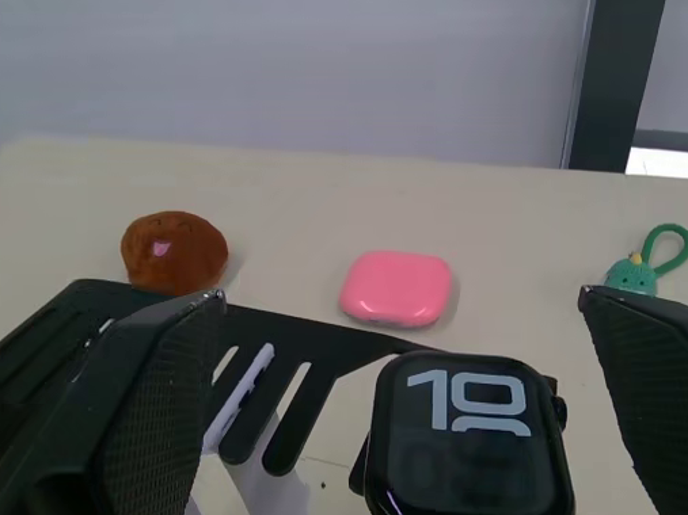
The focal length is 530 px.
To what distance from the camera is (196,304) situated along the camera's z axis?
0.300 feet

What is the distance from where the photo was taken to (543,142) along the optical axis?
0.803 m

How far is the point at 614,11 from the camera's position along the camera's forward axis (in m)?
0.624

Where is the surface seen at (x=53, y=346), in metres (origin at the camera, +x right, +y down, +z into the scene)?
(-0.081, 0.025, 0.149)

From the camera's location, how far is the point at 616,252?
1.427ft

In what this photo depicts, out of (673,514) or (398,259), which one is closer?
(673,514)

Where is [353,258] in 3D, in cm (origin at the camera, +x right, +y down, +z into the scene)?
(0.9, 0.1, 46.6)

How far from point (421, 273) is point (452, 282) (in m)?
0.031

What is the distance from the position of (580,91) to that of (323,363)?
2.257 feet

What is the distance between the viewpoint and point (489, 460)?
92 millimetres

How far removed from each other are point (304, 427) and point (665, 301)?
0.075 metres

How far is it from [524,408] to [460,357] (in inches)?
0.70

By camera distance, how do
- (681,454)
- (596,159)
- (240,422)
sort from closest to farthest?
(681,454) < (240,422) < (596,159)

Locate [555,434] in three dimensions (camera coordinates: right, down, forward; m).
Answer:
(0.038, 0.032, 0.095)

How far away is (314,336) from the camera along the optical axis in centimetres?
13.9

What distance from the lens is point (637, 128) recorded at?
0.720m

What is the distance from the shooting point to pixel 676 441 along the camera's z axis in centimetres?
7.4

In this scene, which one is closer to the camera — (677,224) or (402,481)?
(402,481)

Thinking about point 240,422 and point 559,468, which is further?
point 240,422

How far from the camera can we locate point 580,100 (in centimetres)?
69.2

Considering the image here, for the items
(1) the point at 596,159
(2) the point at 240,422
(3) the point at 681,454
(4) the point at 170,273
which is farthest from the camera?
(1) the point at 596,159

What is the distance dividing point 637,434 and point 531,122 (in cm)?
78.0

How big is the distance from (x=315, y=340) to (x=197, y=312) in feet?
0.176
